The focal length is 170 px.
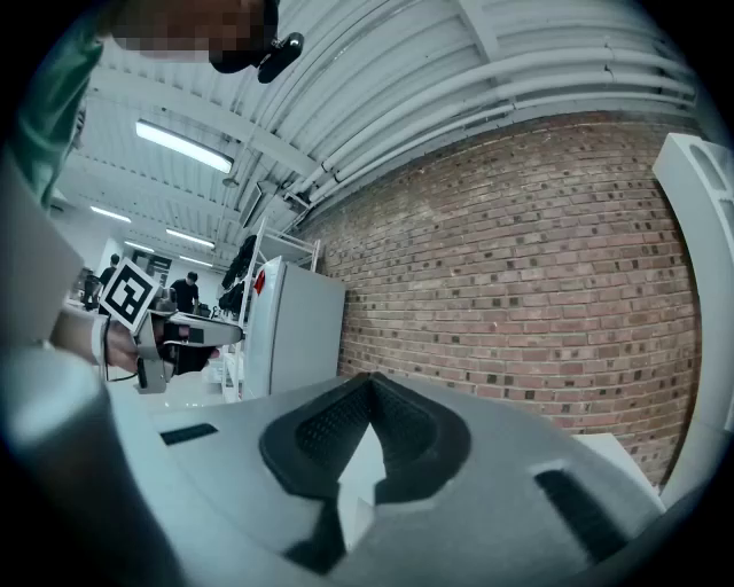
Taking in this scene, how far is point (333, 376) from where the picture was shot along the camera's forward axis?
1169mm

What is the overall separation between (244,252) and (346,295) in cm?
98.6

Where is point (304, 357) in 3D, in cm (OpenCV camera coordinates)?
(-41.3, 43.8, 101.0)

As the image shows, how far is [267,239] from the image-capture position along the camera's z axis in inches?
57.07

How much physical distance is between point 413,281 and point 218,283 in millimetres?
5778

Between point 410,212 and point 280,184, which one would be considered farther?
point 280,184

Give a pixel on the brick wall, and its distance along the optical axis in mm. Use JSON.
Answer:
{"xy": [516, 265], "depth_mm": 666}

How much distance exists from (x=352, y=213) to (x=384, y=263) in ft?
2.423

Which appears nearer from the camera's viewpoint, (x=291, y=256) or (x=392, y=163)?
(x=392, y=163)

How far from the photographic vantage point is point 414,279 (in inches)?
40.39

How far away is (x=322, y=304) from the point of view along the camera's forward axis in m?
1.152

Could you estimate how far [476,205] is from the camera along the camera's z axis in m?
0.842

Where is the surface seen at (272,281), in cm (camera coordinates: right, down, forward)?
(-56.8, -3.8, 92.8)

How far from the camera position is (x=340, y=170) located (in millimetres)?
1517

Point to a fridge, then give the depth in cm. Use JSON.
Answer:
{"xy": [301, 327], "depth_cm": 101.2}

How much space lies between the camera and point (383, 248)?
4.090ft

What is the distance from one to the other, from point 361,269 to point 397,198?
63.1 cm

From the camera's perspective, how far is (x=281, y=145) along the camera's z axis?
1395 millimetres

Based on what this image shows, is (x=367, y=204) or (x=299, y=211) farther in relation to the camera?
(x=299, y=211)
